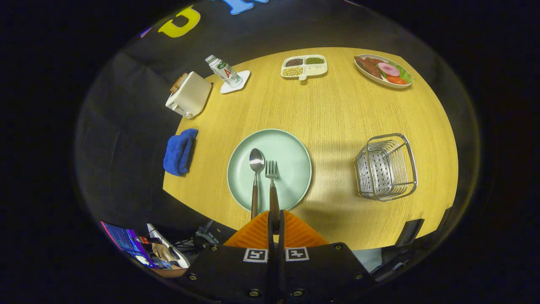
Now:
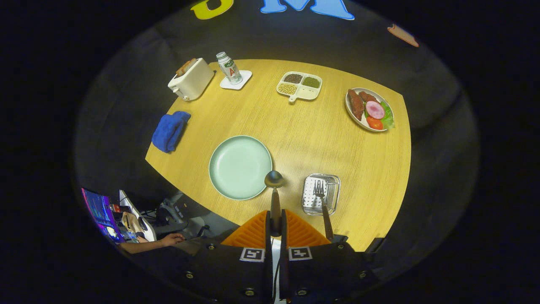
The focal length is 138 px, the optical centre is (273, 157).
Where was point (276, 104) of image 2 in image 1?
[287, 89]
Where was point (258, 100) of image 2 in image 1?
[266, 91]
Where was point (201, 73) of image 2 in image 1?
[197, 86]
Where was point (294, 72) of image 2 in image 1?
[292, 58]
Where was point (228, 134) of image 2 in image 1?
[242, 135]
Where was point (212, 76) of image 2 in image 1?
[211, 88]
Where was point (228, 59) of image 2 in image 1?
[218, 60]
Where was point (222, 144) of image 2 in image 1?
[238, 147]
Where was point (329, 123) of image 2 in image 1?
[354, 91]
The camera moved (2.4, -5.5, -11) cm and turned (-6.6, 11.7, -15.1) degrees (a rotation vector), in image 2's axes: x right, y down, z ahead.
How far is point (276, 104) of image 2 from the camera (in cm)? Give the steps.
Match in image 1: (287, 89)
Lens distortion: too large to triangulate
Depth ≈ 46.5 cm
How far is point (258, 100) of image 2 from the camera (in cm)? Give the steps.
Match in image 1: (266, 91)
Lens distortion: too large to triangulate
Depth ≈ 48.2 cm
